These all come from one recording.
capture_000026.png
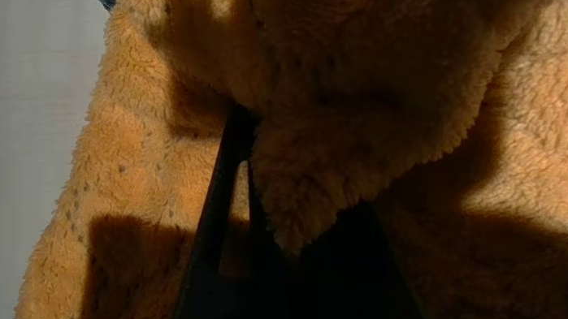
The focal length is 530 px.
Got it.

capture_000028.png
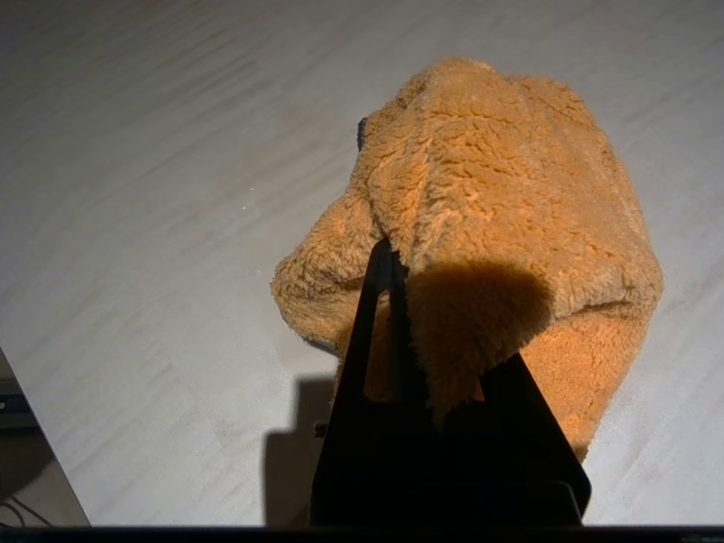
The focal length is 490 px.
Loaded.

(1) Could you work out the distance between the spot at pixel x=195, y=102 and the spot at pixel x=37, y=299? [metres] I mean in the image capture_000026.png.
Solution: 0.062 metres
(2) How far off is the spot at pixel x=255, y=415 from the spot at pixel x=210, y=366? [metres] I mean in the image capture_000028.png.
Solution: 0.034 metres
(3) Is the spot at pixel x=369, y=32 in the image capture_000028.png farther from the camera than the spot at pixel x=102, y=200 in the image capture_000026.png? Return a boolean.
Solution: true
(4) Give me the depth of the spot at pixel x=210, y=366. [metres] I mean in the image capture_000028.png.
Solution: 0.247 metres
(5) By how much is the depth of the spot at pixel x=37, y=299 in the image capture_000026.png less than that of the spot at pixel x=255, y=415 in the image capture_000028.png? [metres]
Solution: 0.114 metres
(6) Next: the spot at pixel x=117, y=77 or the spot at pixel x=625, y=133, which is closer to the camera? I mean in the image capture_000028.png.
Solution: the spot at pixel x=625, y=133
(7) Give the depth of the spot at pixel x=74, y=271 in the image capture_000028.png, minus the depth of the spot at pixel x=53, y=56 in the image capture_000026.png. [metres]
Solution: 0.149 metres
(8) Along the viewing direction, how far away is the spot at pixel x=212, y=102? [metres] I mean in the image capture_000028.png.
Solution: 0.293 metres
